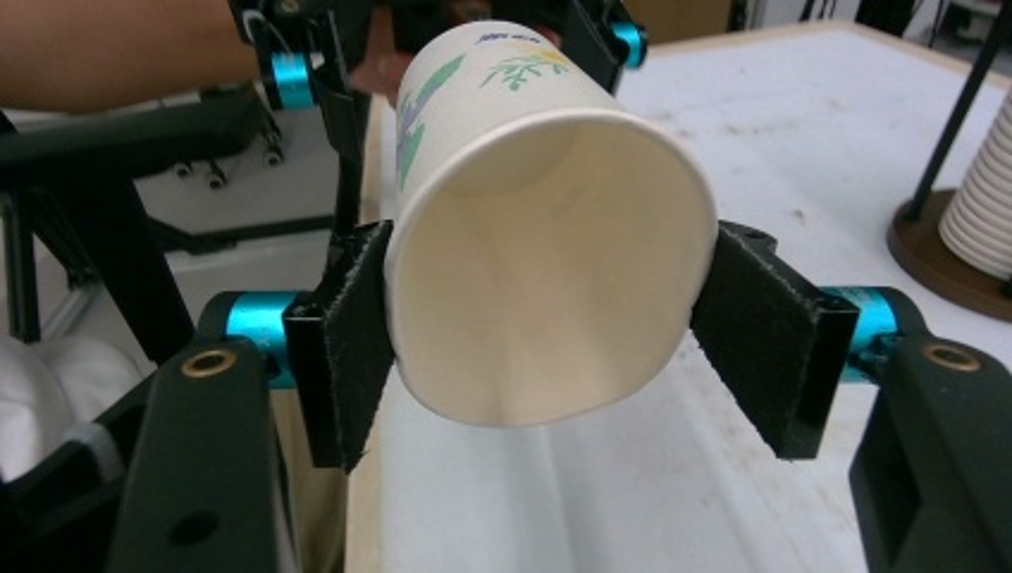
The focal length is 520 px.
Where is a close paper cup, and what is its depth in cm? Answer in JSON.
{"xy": [550, 254], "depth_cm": 13.4}
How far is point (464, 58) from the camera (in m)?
0.106
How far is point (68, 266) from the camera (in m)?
1.414
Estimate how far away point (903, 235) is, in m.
0.279
